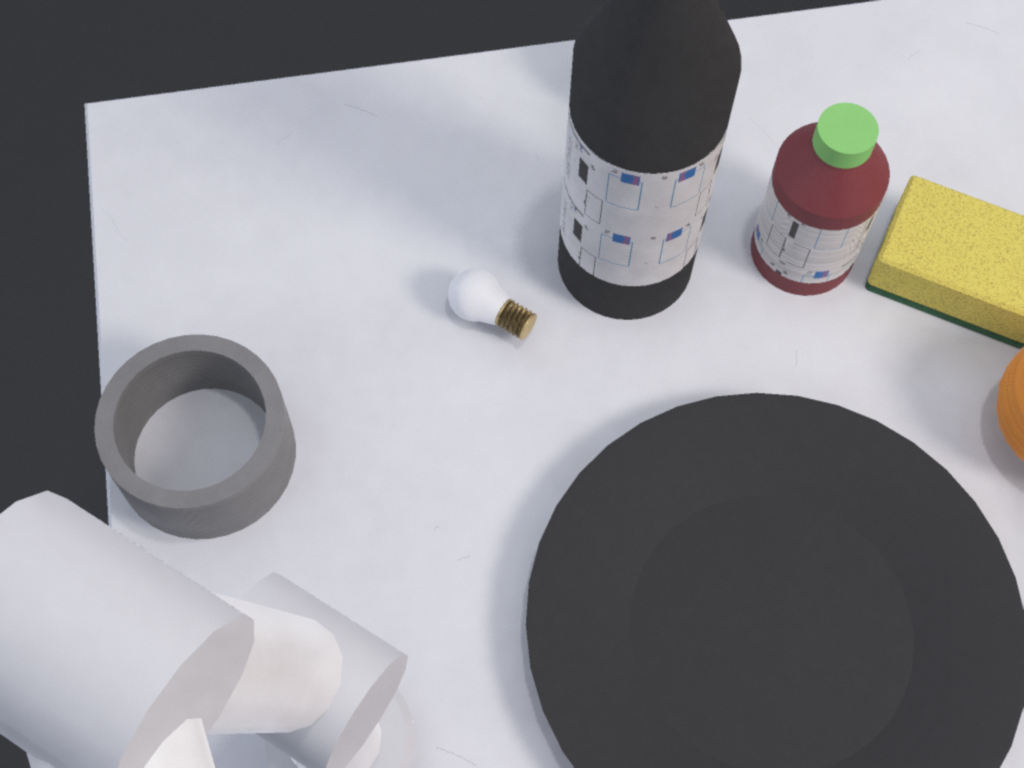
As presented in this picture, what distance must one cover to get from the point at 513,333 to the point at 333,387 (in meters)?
0.101

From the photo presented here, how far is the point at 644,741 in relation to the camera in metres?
0.722

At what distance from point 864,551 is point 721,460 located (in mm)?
86

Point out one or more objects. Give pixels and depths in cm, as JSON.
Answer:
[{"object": "bulb", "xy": [488, 303], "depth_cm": 80.2}]

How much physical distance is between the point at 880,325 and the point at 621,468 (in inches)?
6.82

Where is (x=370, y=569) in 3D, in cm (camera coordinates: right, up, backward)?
(-7.2, -9.5, -76.6)

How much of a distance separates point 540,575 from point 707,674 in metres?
0.096

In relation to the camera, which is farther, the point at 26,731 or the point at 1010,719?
the point at 1010,719

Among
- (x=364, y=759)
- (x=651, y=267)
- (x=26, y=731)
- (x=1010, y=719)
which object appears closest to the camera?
(x=26, y=731)

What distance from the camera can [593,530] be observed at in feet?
2.498

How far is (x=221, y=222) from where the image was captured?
848 millimetres

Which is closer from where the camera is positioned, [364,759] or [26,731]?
[26,731]

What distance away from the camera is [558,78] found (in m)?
0.891

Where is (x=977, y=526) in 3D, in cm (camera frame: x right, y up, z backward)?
(23.6, -7.2, -75.9)

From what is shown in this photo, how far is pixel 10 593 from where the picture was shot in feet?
1.155

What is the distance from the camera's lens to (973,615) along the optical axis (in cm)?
74.5

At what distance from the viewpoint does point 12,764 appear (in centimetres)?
157.2

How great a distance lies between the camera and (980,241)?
0.806 metres
